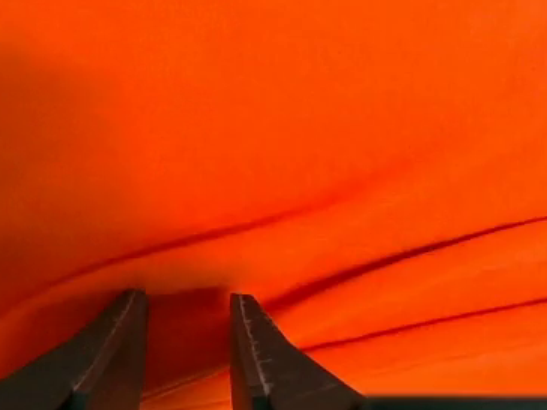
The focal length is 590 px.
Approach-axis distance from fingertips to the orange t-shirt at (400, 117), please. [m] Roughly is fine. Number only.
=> 0.05
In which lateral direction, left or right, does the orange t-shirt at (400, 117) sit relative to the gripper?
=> right
